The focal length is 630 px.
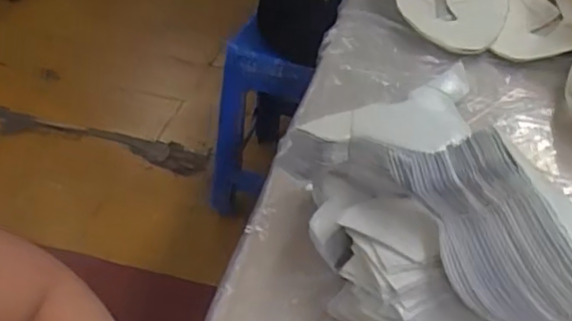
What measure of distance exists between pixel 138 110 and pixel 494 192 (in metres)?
1.586

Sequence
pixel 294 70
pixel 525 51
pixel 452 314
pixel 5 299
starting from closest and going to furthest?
1. pixel 5 299
2. pixel 452 314
3. pixel 525 51
4. pixel 294 70

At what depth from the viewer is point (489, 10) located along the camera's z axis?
848 mm

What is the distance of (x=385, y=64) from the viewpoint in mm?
769

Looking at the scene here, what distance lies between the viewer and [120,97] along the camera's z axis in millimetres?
1953

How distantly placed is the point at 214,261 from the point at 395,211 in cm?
111.2

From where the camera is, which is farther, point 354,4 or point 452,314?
point 354,4

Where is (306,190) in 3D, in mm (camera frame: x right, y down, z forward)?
(21, 29, 618)

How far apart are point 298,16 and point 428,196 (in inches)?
31.57

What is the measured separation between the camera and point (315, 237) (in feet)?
1.722

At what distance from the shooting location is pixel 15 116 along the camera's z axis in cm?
178.6

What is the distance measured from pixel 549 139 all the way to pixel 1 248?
1.872 ft

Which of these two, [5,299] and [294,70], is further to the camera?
[294,70]

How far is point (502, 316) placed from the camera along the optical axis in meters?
0.423

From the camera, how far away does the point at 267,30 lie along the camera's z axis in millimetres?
1287

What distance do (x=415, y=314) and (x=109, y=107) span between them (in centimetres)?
162.8

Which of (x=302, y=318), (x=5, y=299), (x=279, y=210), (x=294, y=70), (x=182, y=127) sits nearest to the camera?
(x=5, y=299)

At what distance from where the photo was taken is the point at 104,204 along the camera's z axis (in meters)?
1.722

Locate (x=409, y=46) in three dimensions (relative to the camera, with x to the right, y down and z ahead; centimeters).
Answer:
(16.6, -15.3, 82.4)

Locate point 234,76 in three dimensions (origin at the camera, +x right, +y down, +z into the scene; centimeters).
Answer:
(-10.8, -17.8, 132.2)

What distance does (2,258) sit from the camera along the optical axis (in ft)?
1.243

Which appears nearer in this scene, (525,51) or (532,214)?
(532,214)

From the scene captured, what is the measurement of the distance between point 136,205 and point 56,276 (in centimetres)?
131.5
